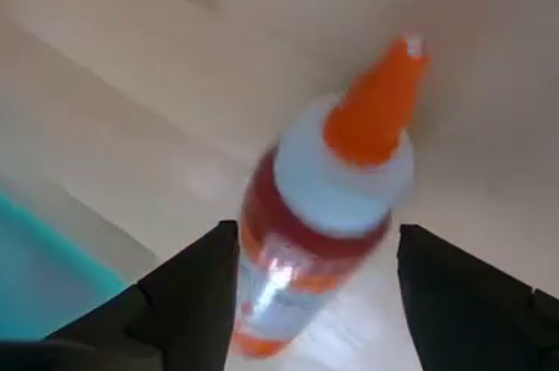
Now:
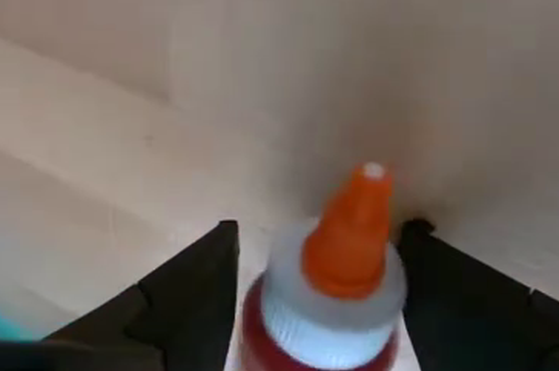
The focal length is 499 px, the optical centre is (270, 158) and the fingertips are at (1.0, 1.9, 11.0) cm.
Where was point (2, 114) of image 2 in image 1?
[53, 9]
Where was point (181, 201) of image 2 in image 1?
[213, 111]
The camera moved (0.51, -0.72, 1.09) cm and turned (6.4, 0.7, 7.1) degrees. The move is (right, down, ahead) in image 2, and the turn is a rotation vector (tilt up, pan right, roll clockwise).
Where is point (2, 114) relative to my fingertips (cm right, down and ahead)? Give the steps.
In image 1: (53, 9)
Lens distortion: small
Corrected for the turn = (53, 9) rotated by (-6.4, -0.7, -7.1) degrees = (38, 95)
Shift in x = 38 - 2 = 36 px
Pixels from centre = 38 - 270 = -232 px
Depth = (focal length * move right - pixels from centre * move ahead) / shift = (499 * 0.51 - (-232) * 1.09) / 36 = (254.49 - (-252.88)) / 36 = 507.37 / 36 = 14.1 cm
Right of the camera = (x - centre x) * depth / focal length = (2 - 270) * 14.1 / 499 = -7.6 cm
Down from the camera = (y - centre y) * depth / focal length = (114 - 158) * 14.1 / 499 = -1.2 cm
From the fingertips = (right, down, depth) - fingertips = (-7.6, -1.2, 14.1) - (1.0, 1.9, 11.0) = (-8.6, -3.1, 3.1) cm
Between the fingers? no
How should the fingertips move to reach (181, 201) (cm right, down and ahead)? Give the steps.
In image 1: (213, 111)
Lens distortion: small
Corrected for the turn = (213, 111) rotated by (-6.4, -0.7, -7.1) degrees = (205, 174)
Shift in y = 174 - 201 = -27 px
Pixels from centre = 174 - 158 = 16 px
Depth = (focal length * move down - pixels from centre * move ahead) / shift = (499 * (-0.72) - 16 * 1.09) / (-27) = (-359.28 - 17.44) / (-27) = -376.72 / (-27) = 14.0 cm
Right of the camera = (x - centre x) * depth / focal length = (181 - 270) * 14.0 / 499 = -2.5 cm
Down from the camera = (y - centre y) * depth / focal length = (201 - 158) * 14.0 / 499 = 1.2 cm
From the fingertips = (right, down, depth) - fingertips = (-2.5, 1.2, 14.0) - (1.0, 1.9, 11.0) = (-3.5, -0.7, 3.0) cm
Between the fingers? no
